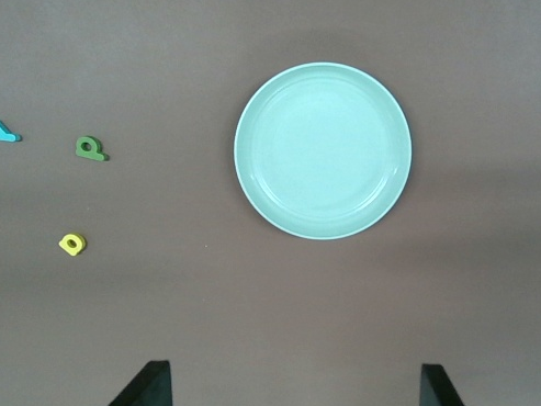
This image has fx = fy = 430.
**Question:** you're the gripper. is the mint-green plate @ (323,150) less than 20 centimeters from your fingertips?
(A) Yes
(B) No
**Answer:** B

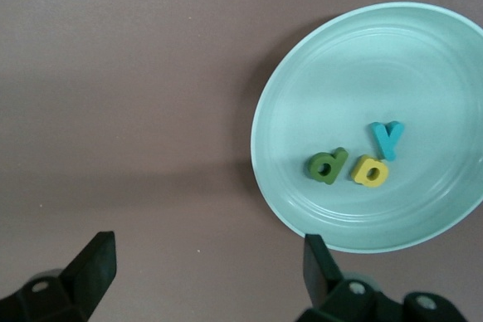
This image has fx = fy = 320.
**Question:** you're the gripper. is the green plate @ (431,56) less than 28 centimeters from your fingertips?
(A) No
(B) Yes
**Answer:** B

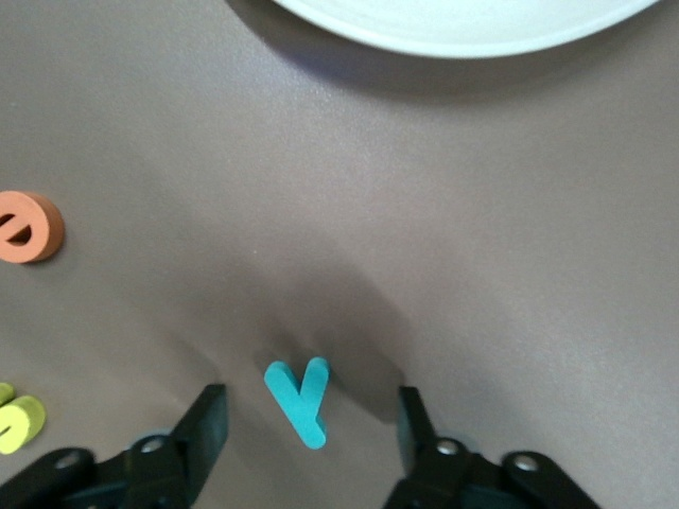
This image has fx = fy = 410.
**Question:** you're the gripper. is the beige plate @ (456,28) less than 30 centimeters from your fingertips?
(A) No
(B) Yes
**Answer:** B

